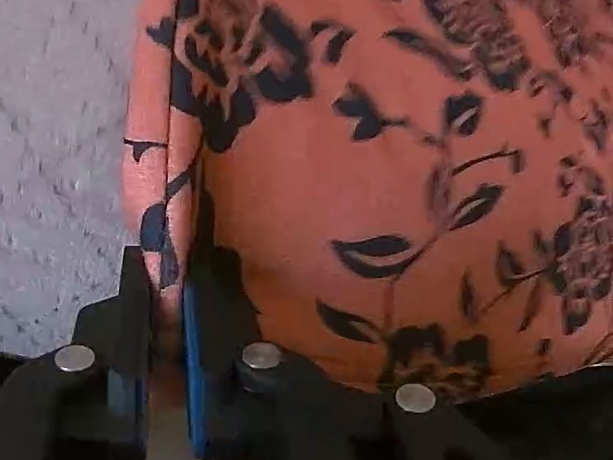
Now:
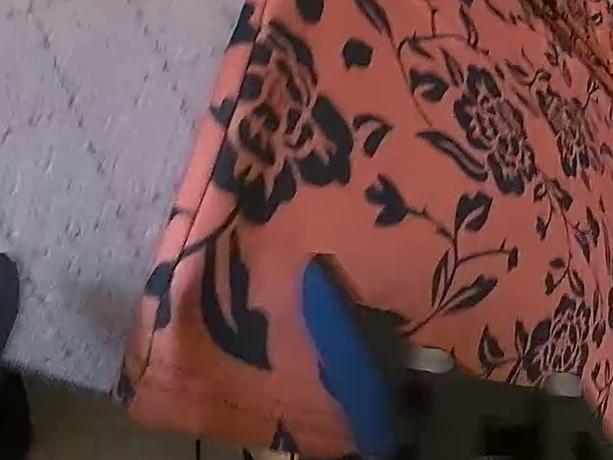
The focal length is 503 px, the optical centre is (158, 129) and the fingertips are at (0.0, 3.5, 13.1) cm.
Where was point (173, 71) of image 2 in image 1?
[82, 10]
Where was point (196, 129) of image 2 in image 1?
[125, 62]
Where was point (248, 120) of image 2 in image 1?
[193, 38]
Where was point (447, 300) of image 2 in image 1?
[450, 215]
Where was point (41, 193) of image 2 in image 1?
out of view
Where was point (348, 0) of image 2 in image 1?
out of view
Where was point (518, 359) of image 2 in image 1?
[539, 272]
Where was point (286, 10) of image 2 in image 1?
out of view
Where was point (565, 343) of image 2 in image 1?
[589, 247]
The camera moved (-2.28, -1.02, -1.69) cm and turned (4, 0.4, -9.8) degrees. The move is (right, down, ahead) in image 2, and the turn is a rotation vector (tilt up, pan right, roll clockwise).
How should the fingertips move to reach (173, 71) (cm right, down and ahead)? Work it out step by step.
In image 1: (82, 10)
Lens distortion: small
Without the rotation = (82, 10) rotated by (-4, -0.4, 9.8) degrees = (98, 35)
Parallax in x = 98 - 173 = -75 px
Pixels from centre = 98 - 158 = -60 px
Depth = (focal length · move right - pixels from centre · move ahead) / parallax = (503 · (-2.28) - (-60) · (-1.69)) / (-75) = (-1146.84 - 101.4) / (-75) = -1248.24 / (-75) = 16.6 cm
Right of the camera = (x - centre x) · depth / focal length = (173 - 158) · 16.6 / 503 = 0.5 cm
Down from the camera = (y - centre y) · depth / focal length = (71 - 129) · 16.6 / 503 = -1.9 cm
Offset = (right, down, depth) - fingertips = (0.5, -1.9, 16.6) - (0.0, 3.5, 13.1) = (0.5, -5.4, 3.5) cm
If I closed now, would that point be between the fingertips? no
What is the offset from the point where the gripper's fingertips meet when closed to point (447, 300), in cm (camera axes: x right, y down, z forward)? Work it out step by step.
In image 1: (450, 215)
Lens distortion: too large to triangulate
Depth ≈ 16.9 cm
Right of the camera ≈ 11.6 cm
Down from the camera ≈ 6.9 cm
Offset = (right, down, depth) - fingertips = (11.6, 6.9, 16.9) - (0.0, 3.5, 13.1) = (11.6, 3.4, 3.8) cm
If I closed now, would that point be between the fingertips? no
